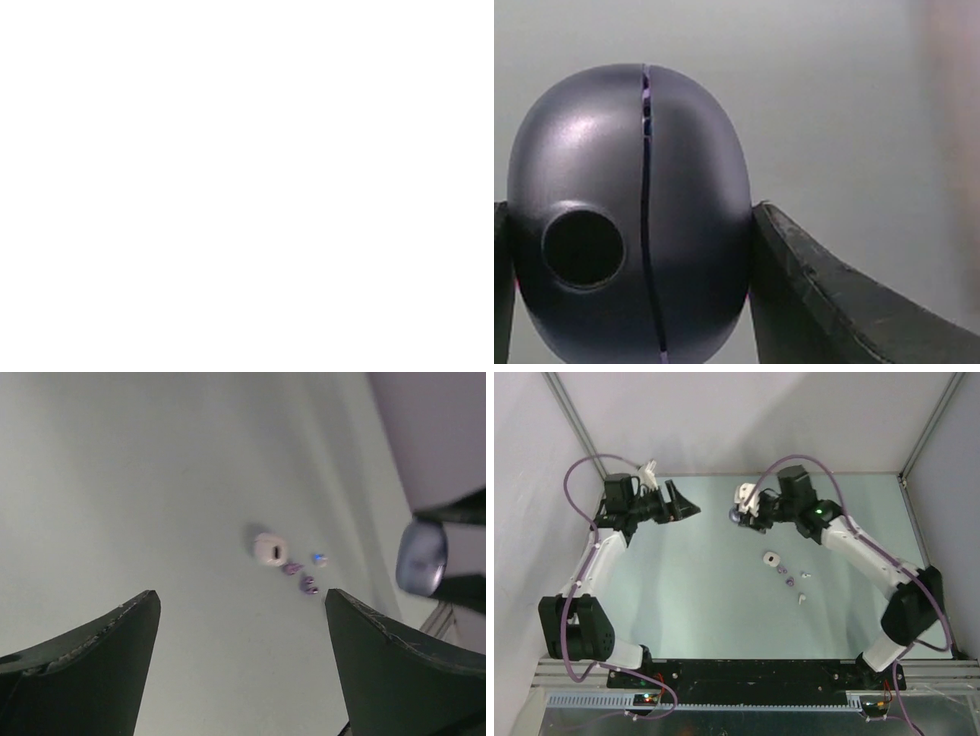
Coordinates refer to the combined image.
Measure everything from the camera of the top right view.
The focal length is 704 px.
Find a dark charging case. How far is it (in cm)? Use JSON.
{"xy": [629, 221], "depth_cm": 12.6}
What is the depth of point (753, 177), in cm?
46.0
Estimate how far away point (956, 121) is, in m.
0.559
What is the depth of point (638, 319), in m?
0.129
